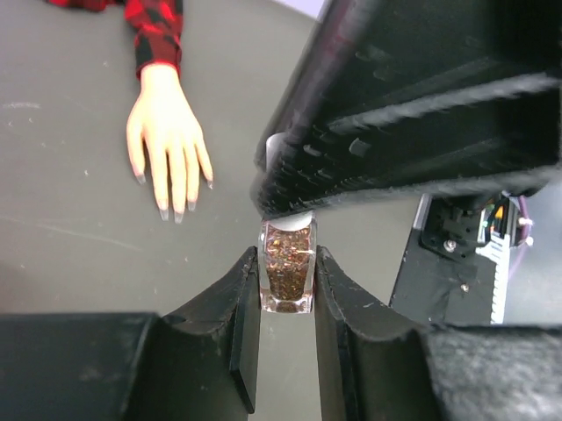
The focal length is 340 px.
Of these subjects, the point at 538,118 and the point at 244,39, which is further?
the point at 244,39

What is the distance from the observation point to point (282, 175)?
90mm

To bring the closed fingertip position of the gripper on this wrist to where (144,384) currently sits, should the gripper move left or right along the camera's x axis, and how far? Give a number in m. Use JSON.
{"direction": "left", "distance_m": 0.017}

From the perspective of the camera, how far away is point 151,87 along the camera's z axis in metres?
0.422

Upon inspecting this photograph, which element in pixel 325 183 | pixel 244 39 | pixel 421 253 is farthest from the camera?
pixel 244 39

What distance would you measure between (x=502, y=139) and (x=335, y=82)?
41 millimetres

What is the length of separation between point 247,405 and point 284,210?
5.6 centimetres

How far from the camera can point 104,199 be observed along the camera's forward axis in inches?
14.93

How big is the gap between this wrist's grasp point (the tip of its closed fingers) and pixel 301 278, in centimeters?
3.3

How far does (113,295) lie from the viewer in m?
0.332

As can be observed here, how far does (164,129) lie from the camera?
0.401 metres

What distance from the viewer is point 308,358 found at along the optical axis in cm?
33.7

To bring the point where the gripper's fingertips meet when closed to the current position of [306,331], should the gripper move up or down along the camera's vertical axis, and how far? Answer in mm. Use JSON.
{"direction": "down", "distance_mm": 103}

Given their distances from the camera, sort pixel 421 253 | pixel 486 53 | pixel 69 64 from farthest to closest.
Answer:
pixel 69 64 → pixel 421 253 → pixel 486 53

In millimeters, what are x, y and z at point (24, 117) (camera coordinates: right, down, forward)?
(-318, -115, 413)

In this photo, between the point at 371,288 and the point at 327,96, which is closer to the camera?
the point at 327,96

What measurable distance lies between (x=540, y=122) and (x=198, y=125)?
0.403 meters

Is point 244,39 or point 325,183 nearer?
point 325,183

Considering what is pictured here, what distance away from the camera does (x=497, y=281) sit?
1.357 feet

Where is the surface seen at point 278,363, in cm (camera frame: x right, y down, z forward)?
(-0.6, 14.7, 33.0)

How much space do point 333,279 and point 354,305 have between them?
0.021 metres

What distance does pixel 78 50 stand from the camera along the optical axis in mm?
482

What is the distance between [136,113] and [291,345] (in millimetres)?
319

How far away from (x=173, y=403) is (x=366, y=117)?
6.7cm

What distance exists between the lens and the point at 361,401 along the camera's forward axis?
0.057m

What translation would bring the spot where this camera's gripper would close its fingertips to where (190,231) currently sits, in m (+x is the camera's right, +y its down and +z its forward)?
(-0.105, 0.004, 0.230)

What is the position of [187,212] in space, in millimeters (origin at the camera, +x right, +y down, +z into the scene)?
(-111, 2, 389)
